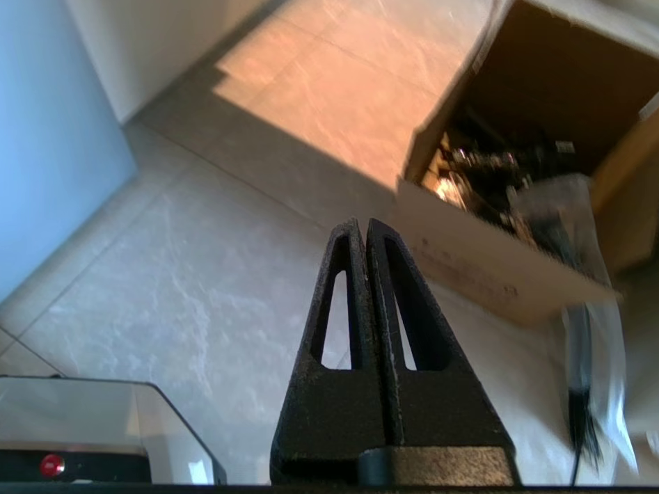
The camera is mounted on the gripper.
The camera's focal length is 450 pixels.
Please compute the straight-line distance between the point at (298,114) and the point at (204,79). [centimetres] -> 29.3
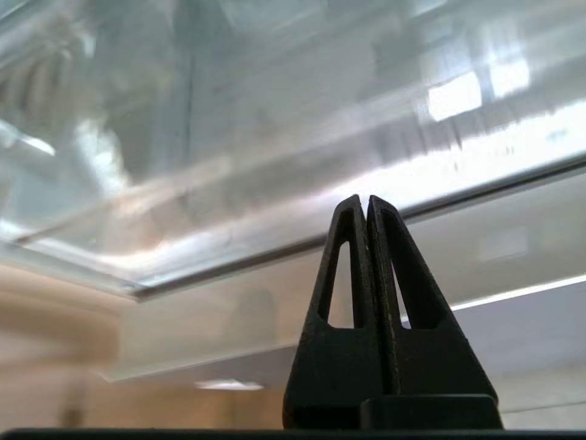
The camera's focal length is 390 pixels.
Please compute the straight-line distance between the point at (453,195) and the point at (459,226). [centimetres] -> 1.7
